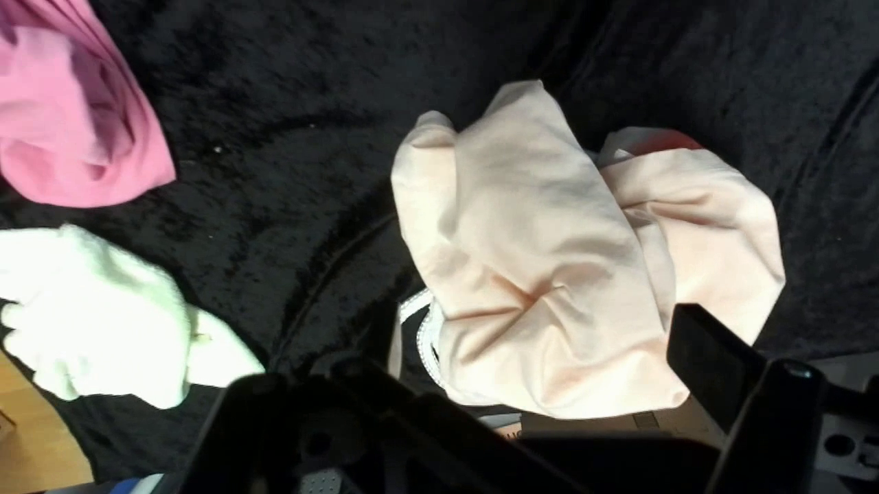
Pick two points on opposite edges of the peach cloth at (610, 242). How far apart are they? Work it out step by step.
True size: about 22.8 cm
Endpoints: (419, 271), (775, 218)
Apparent size = sqrt((775 - 419)^2 + (271 - 218)^2) = 360 px
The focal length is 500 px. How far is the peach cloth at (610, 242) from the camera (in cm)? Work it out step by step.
Distance = focal length * true size / apparent size = 500 * 22.8 / 360 = 31.7 cm
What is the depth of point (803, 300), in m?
0.446
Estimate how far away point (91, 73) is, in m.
0.322
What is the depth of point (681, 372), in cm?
15.3
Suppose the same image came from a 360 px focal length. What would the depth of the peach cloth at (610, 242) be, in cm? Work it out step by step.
Distance = focal length * true size / apparent size = 360 * 22.8 / 360 = 22.8 cm
